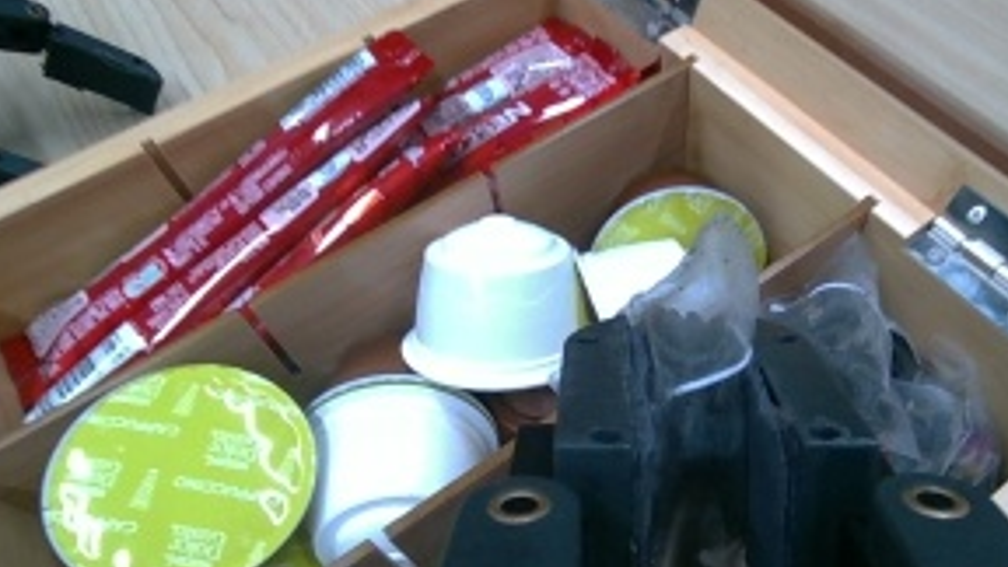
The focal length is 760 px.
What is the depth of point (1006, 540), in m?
0.065
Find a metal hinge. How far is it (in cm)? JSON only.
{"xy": [974, 246], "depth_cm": 18.1}
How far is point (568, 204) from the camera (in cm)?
22.3
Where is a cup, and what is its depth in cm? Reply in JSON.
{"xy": [498, 302], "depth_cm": 18.2}
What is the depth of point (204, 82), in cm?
33.3
